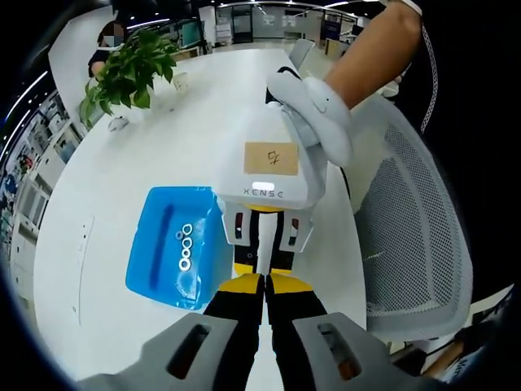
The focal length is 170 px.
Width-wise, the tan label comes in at 1.4 cm.
